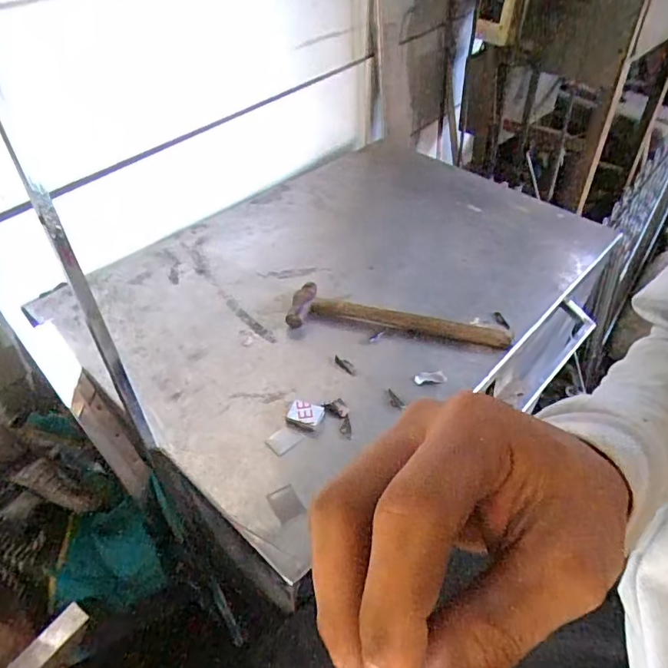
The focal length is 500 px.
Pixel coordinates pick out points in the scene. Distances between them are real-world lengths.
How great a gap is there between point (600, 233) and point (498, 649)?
898mm

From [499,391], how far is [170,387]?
420 mm

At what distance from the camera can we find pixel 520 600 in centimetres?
14.1

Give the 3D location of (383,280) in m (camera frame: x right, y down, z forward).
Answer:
(0.073, -0.079, 0.743)

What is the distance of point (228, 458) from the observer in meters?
0.523

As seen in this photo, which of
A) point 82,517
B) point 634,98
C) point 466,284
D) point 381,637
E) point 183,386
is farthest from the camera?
point 634,98

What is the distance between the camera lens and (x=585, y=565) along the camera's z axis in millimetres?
145

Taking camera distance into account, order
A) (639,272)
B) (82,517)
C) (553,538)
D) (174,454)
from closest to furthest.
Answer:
(553,538), (174,454), (82,517), (639,272)

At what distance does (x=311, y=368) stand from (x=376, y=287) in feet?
0.612

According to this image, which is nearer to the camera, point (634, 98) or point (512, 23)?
point (512, 23)

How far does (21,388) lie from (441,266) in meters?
0.644

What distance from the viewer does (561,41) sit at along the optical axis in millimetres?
1116

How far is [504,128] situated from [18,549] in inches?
49.07

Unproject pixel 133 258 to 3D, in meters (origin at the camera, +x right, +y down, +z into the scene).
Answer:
(-0.303, -0.114, 0.758)

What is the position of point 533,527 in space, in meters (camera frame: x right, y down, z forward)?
(0.060, 0.058, 0.152)

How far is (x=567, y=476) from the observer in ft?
0.525

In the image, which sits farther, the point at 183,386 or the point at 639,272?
the point at 639,272

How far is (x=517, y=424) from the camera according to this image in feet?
0.526

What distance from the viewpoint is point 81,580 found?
2.095 ft

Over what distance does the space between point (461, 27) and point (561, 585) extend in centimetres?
148.7

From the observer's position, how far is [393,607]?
125 mm

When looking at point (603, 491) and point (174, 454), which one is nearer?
point (603, 491)

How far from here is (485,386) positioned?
0.615 meters
